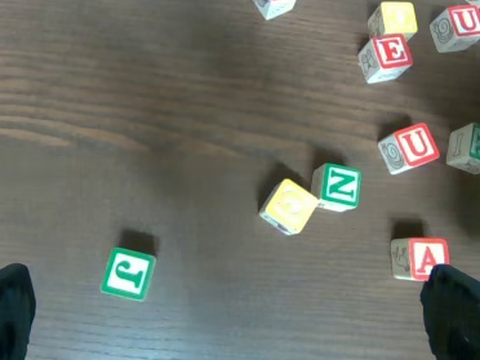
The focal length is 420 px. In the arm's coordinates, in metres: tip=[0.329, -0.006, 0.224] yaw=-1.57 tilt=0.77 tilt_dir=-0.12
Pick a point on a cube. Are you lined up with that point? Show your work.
Cube: at (128, 274)
Where the gripper would land if lowered vertically: (188, 277)
Offset right in the image ≈ -0.042 m
Offset up in the image ≈ 0.002 m
Image right, in the arm's axes = (cos(yaw), sin(yaw)) = (cos(-1.57), sin(-1.57)) = (0.001, -1.000)
Image up, in the arm's axes = (-sin(yaw), cos(yaw)) = (1.000, 0.001)
Move = offset right * image right + offset up * image up = -0.042 * (0.001, -1.000) + 0.002 * (1.000, 0.001) = (0.002, 0.042) m
Target = tip + move = (0.329, -0.006) + (0.002, 0.042) = (0.331, 0.036) m
Distance to move = sqrt(0.002^2 + 0.042^2) = 0.042 m
Lined up (within 0.02 m)? 0.042 >= 0.02, so no
